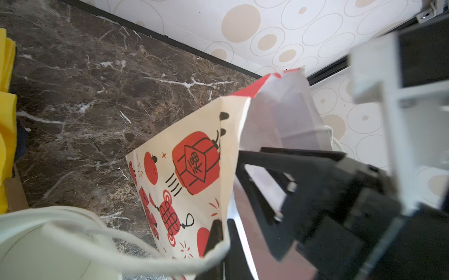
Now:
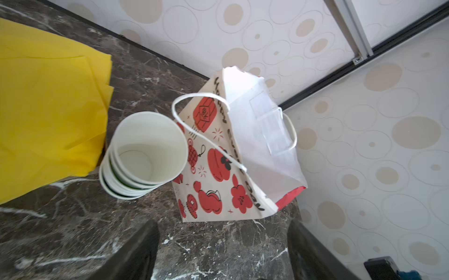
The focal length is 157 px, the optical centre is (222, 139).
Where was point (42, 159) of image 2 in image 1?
out of view
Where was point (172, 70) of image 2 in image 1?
[148, 46]
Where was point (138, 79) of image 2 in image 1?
[88, 67]
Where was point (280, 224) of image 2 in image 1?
hidden
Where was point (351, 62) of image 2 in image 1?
[414, 20]
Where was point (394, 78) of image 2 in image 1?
out of view
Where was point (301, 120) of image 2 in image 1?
[326, 104]
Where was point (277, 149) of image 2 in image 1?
hidden
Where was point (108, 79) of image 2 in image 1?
[6, 79]
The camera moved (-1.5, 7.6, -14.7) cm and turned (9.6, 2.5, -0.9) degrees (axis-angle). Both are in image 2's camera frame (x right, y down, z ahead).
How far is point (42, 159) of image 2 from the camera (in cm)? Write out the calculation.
Same point in image 1: out of view, so can't triangulate
Estimated depth ~ 23.5 cm
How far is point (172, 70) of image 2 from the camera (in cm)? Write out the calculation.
Same point in image 1: (148, 46)
Lens distortion: small, but non-square pixels can throw off triangulation
Estimated depth ~ 51.8 cm
